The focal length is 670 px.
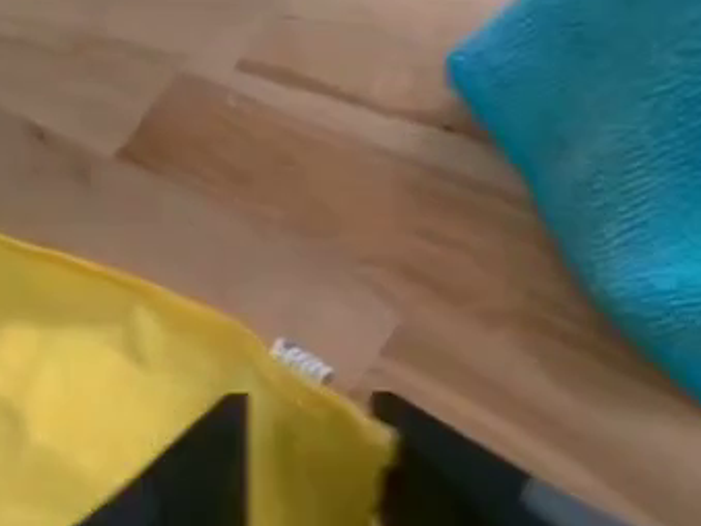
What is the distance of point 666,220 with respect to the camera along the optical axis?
0.136 metres

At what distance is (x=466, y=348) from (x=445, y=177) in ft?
0.152

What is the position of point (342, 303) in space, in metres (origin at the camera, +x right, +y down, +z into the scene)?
(-0.003, 0.010, 0.165)

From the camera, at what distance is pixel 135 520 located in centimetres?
6.1

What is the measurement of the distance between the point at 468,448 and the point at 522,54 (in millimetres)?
100

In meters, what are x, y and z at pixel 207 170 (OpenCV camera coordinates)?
(-0.043, -0.028, 0.200)

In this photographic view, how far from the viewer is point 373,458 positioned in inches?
3.93

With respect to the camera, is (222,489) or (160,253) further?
(160,253)

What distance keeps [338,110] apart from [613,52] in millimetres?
77

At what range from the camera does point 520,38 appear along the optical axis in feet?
0.513

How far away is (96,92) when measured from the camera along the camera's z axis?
0.779ft

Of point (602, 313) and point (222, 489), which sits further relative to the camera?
point (602, 313)

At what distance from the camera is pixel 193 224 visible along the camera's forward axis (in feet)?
0.629

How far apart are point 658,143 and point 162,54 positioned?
166mm

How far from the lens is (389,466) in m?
0.092

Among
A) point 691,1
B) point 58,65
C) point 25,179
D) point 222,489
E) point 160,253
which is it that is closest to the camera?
point 222,489

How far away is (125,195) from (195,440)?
0.142m

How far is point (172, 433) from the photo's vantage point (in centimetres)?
15.5

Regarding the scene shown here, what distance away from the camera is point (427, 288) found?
0.524 feet

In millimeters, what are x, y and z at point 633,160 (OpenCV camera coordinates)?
(53, -19, 139)

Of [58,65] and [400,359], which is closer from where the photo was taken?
[400,359]

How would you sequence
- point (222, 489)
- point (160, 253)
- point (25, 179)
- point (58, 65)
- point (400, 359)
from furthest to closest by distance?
1. point (58, 65)
2. point (25, 179)
3. point (160, 253)
4. point (400, 359)
5. point (222, 489)

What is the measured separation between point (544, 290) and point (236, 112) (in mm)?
109
